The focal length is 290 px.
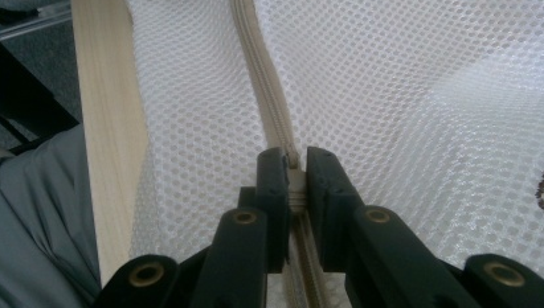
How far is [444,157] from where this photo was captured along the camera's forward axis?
129mm

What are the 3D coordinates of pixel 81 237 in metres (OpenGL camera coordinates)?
(-0.135, -0.059, -0.201)

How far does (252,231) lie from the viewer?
64 mm

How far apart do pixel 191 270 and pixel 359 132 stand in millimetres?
108

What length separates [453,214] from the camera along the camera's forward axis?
0.387ft

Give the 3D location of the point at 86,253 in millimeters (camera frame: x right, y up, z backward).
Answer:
(-132, -70, -202)

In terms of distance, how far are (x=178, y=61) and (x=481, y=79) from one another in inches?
6.13

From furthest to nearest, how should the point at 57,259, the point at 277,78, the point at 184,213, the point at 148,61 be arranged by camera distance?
the point at 57,259, the point at 148,61, the point at 277,78, the point at 184,213

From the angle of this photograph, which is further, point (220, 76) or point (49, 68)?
point (49, 68)

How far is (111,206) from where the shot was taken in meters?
0.148

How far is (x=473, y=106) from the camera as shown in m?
0.136

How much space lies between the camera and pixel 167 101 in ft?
0.478

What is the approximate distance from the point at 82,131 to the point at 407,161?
0.774 feet

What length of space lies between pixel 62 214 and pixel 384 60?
23.7 cm

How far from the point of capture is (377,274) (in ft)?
0.183

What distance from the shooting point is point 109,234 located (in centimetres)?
14.3

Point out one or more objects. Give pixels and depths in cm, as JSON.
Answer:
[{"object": "zipper", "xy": [266, 93], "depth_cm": 13.6}, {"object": "grey clothed lap", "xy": [35, 212], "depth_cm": 20.6}]

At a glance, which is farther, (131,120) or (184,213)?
(131,120)
